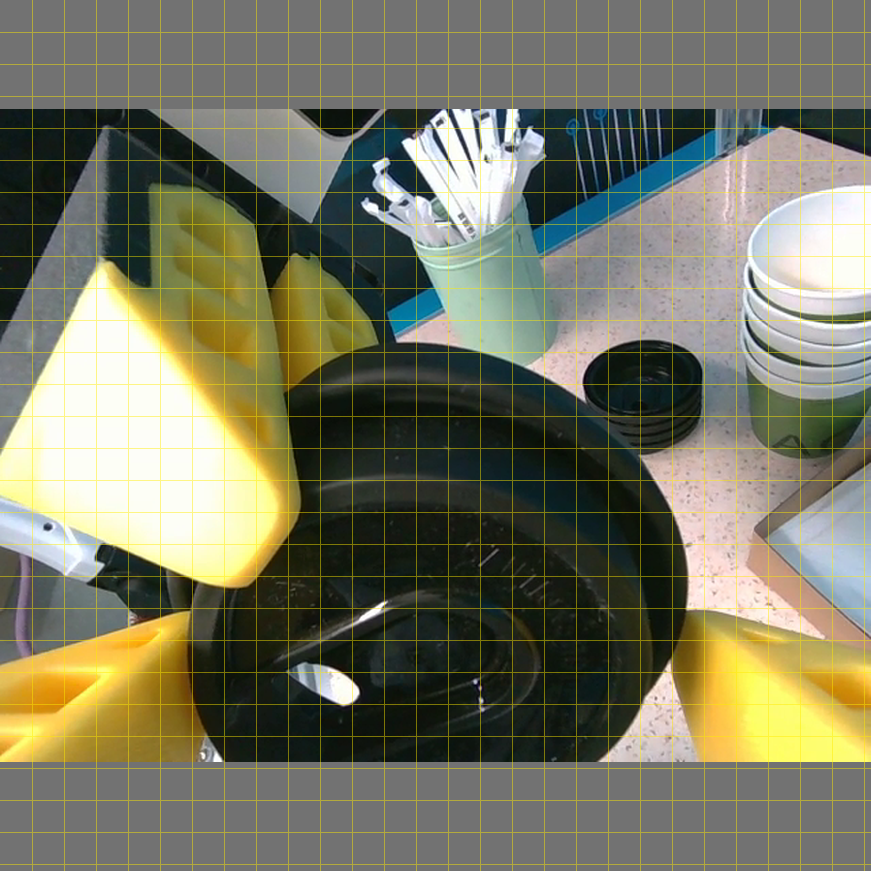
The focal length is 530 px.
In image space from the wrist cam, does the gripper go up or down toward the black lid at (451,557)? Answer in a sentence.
It's up.
